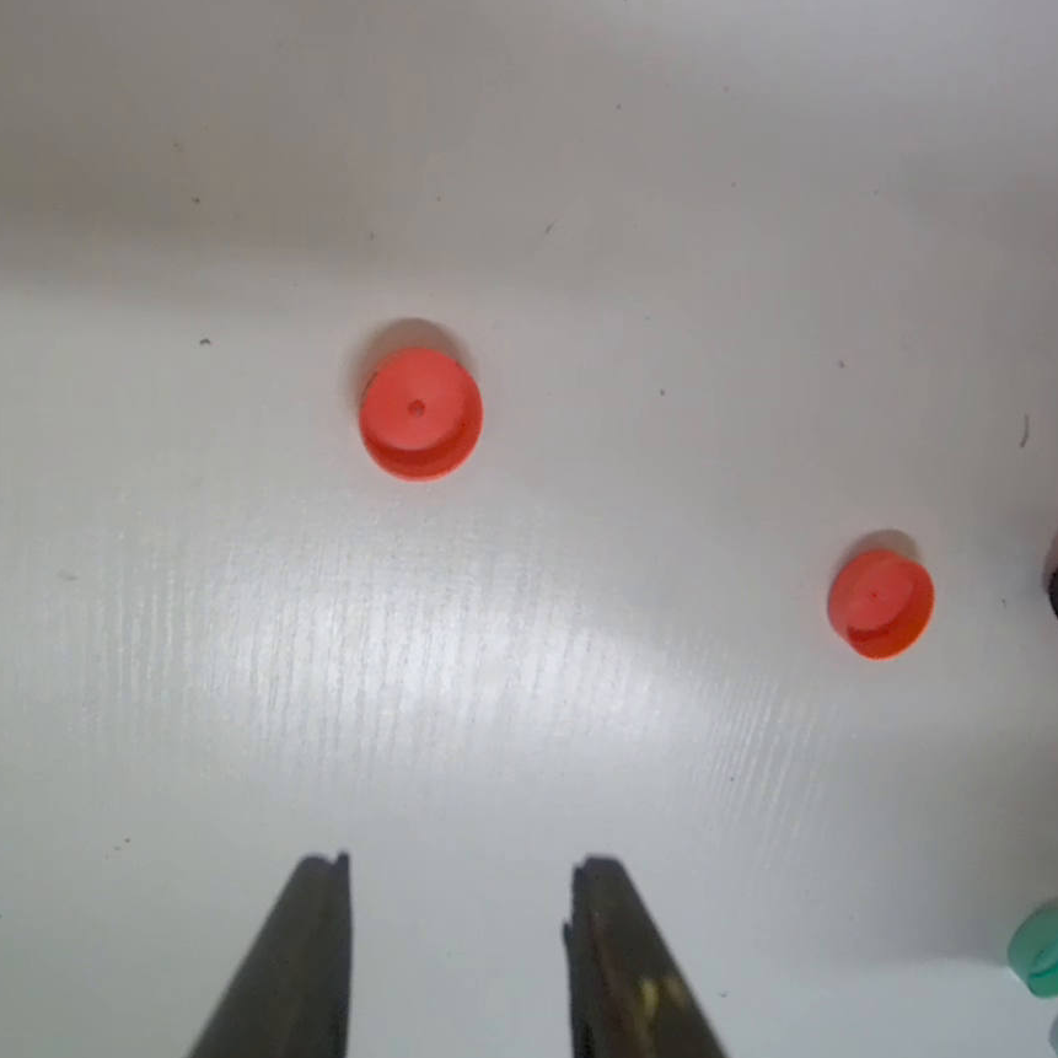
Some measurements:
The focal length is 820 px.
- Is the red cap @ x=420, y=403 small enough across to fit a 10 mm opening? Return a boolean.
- false
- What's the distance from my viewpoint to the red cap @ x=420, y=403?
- roughly 17.6 cm
